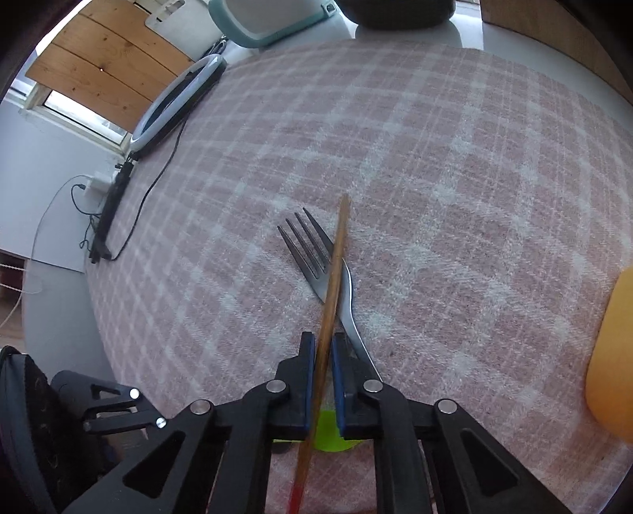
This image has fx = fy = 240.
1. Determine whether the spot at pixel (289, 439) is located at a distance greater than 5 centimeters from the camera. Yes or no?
yes
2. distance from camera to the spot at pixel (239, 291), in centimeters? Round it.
16 centimeters
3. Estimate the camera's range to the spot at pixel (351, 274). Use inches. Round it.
5 inches
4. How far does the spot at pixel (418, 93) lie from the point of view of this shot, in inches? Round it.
5 inches
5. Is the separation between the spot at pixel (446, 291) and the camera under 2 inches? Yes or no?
no
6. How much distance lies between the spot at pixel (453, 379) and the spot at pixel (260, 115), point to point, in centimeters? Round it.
26 centimeters
